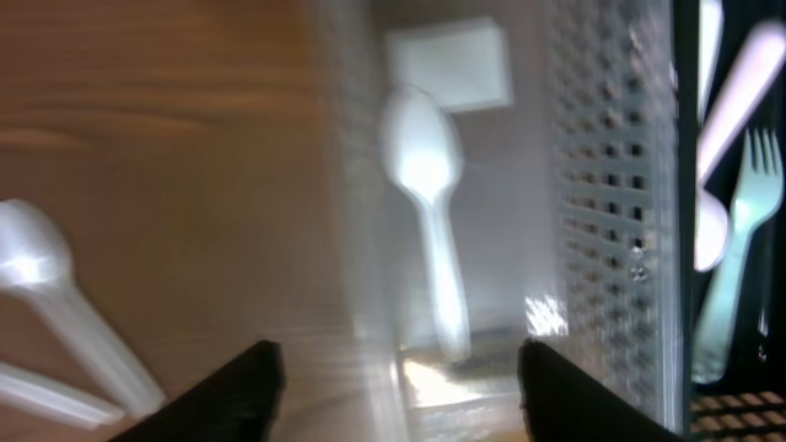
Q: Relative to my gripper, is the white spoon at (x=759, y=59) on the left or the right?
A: right
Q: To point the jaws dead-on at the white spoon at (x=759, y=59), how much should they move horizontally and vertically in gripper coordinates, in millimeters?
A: right: 212 mm; up: 56 mm
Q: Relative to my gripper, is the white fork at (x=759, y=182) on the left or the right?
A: right
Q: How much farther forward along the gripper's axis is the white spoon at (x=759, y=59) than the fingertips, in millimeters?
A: 179 mm
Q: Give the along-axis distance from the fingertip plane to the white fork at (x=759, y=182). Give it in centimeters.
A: 15.7 cm
